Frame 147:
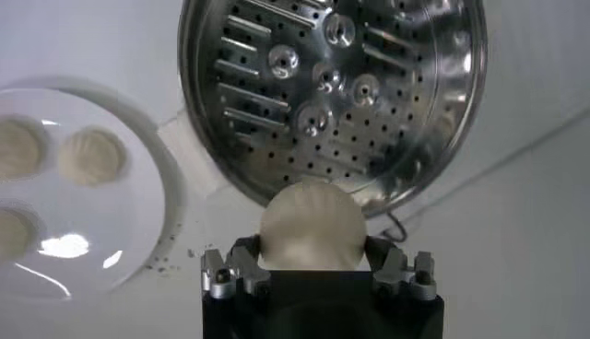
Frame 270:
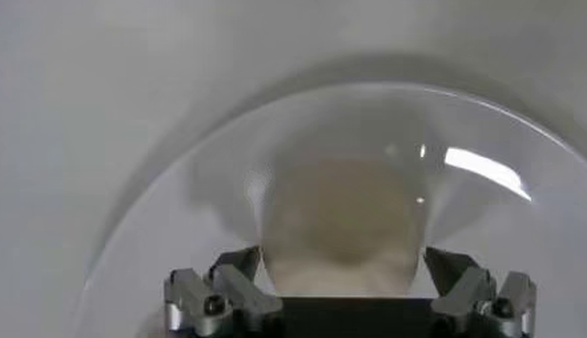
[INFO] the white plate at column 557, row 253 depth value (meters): 0.23
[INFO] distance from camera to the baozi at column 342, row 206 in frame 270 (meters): 0.23
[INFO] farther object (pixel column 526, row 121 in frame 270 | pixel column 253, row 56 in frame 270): pixel column 253, row 56 in frame 270
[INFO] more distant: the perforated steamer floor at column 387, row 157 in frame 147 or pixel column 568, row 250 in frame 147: pixel column 568, row 250 in frame 147
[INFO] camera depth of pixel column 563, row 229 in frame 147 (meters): 0.62
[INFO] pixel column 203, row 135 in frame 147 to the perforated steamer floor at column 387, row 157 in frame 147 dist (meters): 0.22
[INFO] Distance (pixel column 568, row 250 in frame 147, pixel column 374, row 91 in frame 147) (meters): 0.61
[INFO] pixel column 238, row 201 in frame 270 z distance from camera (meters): 0.23
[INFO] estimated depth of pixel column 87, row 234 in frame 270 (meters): 0.25
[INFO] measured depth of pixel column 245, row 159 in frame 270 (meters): 0.23
